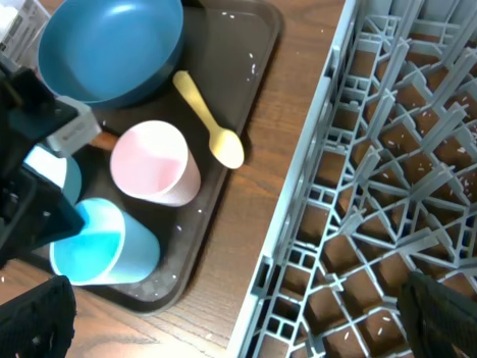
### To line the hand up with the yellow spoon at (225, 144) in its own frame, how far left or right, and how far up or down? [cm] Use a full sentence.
In gripper coordinates, pointing the fingers straight at the yellow spoon at (225, 144) calls for a shift of 0.7 centimeters to the left and 4.3 centimeters down.

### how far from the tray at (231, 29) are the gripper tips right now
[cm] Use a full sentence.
The separation between the fingertips and the tray at (231, 29) measures 41.9 centimeters.

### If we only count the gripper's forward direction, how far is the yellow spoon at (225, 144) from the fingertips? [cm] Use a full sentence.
The forward distance from the fingertips along the gripper's axis to the yellow spoon at (225, 144) is 27.9 centimeters.

